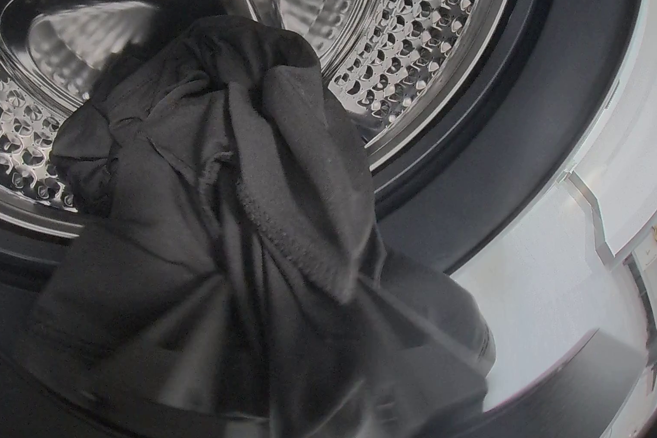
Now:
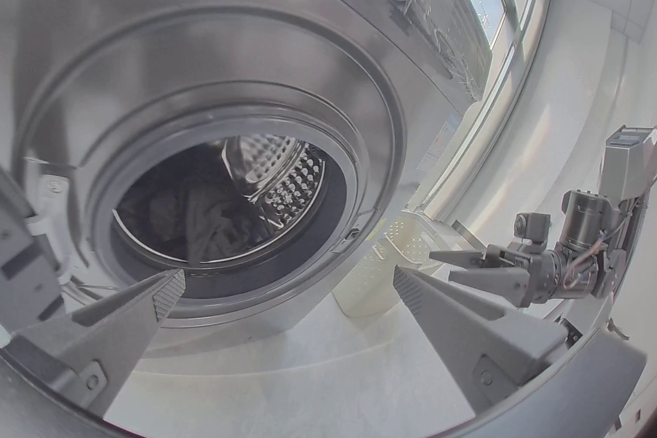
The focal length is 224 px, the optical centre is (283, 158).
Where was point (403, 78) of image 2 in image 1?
out of view
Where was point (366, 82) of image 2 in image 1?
out of view
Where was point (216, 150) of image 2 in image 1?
out of view
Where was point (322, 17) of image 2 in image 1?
out of view
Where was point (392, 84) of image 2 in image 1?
out of view
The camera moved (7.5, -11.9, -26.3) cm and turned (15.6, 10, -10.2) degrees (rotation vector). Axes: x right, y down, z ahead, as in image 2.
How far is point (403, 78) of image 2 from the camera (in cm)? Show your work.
Same point in image 1: out of view, so can't triangulate
Depth by eye: about 19.1 cm
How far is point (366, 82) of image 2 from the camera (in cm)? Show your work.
Same point in image 1: out of view, so can't triangulate
Depth by eye: about 18.4 cm
